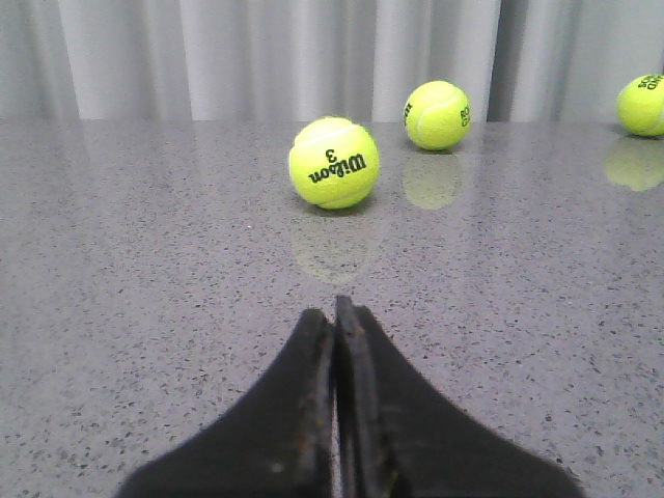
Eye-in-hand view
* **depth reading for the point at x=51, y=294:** 28.8 cm
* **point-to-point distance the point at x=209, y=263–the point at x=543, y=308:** 19.5 cm
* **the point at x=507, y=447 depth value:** 6.4 cm
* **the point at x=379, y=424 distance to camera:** 7.0 cm
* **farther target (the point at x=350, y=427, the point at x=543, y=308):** the point at x=543, y=308
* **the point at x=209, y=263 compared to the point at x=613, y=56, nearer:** the point at x=209, y=263
